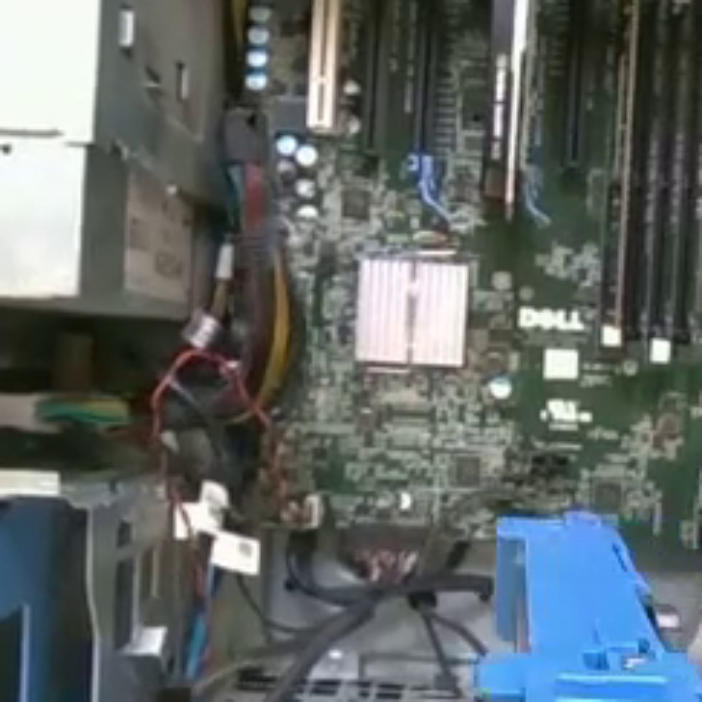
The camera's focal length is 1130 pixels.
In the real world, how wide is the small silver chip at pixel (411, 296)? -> 4.4 centimeters
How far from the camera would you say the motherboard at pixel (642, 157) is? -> 46.1 centimeters
